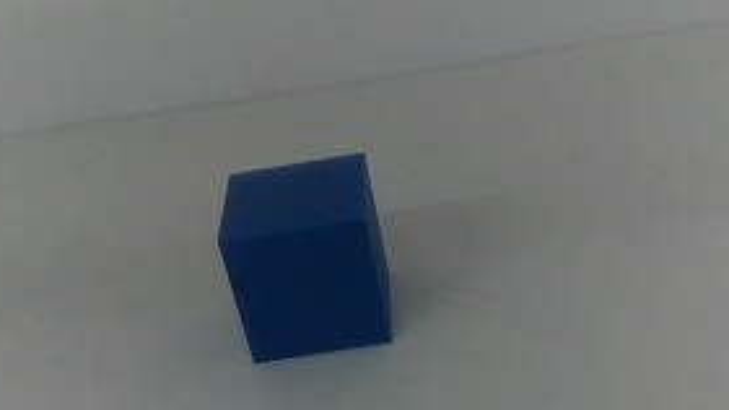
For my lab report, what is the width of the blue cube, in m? 0.054 m
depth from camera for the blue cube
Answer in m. 0.398 m
